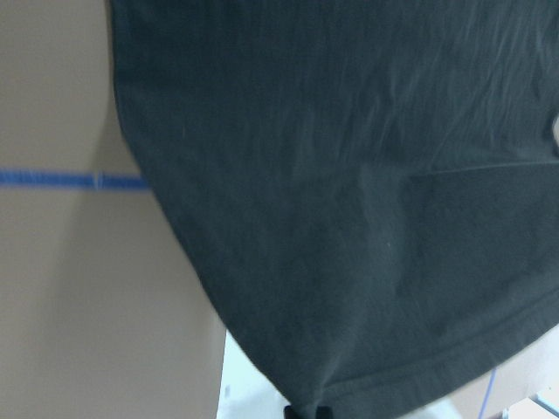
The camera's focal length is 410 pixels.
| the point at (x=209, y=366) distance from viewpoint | 36.0 centimetres. |
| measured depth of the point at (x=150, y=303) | 31.5 centimetres. |
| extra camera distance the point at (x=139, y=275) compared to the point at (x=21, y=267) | 4.1 centimetres. |
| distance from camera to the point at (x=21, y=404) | 29.0 centimetres. |
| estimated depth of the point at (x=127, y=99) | 26.4 centimetres. |
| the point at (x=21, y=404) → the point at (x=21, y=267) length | 10.8 centimetres. |
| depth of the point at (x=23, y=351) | 27.9 centimetres. |
